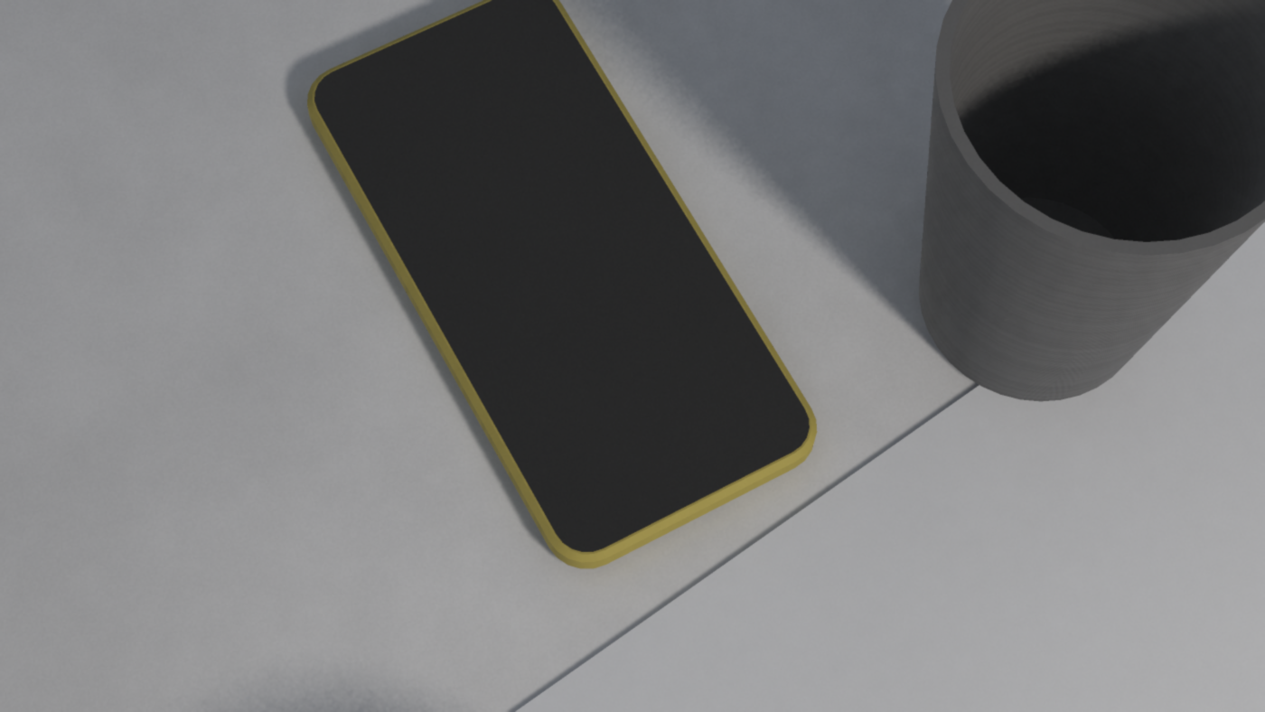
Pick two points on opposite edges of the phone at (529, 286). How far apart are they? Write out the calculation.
True size: about 7.3 cm
Edge pixels: (434, 340), (683, 200)
Size in pixels = sqrt((683 - 434)^2 + (340 - 200)^2) = 286 px
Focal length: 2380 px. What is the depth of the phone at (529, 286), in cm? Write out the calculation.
Depth = focal length * true size / size in pixels = 2380 * 7.3 / 286 = 60.7 cm
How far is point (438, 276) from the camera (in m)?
0.590
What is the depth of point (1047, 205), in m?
0.607
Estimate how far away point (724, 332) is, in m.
0.587
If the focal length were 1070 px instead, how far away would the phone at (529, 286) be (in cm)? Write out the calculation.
Depth = focal length * true size / size in pixels = 1070 * 7.3 / 286 = 27.3 cm
